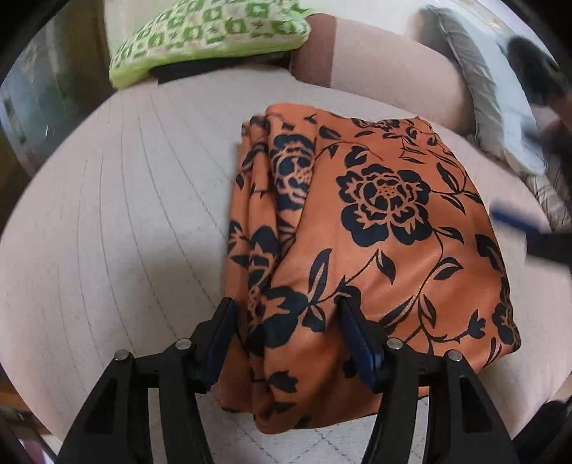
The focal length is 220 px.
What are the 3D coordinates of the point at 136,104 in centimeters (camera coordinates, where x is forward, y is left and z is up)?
(30.4, 31.0, 29.0)

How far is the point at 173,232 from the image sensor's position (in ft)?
0.526

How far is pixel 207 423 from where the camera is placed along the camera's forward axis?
0.093m

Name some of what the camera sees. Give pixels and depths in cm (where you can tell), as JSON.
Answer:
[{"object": "green patterned cushion", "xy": [211, 36]}, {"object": "grey pillow", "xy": [479, 106]}, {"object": "pale quilted cover", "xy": [118, 228], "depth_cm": 15.7}, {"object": "pale bolster", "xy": [393, 67]}, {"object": "orange garment", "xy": [375, 228], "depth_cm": 12.1}]

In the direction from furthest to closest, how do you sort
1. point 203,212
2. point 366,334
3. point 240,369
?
point 203,212
point 240,369
point 366,334

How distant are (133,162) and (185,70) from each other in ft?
1.098

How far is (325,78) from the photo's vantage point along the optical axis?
0.364 metres

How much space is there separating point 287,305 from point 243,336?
0.117 ft

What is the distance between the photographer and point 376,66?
0.324m

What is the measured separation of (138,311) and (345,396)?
141 mm

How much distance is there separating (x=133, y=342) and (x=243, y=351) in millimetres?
82

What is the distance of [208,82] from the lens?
0.346 meters

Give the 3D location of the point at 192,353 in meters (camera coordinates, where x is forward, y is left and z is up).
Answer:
(0.070, 0.035, -0.041)

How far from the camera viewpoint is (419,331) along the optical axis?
3.74 inches

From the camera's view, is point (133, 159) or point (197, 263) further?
point (133, 159)

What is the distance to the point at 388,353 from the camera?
68 mm

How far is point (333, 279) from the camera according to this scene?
0.353 feet

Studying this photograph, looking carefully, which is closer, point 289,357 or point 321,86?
point 289,357
